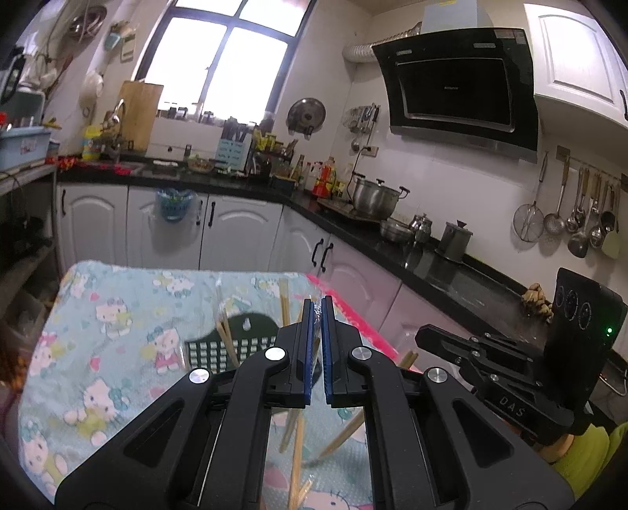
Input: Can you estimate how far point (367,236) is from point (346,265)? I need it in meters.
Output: 0.128 meters.
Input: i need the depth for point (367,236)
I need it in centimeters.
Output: 86.2 centimeters.
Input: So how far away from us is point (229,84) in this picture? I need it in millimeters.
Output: 1381 millimeters.
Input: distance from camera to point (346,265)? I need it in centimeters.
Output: 87.2 centimeters.
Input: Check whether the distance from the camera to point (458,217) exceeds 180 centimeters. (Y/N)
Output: N.
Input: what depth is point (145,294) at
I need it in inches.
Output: 18.1 inches.
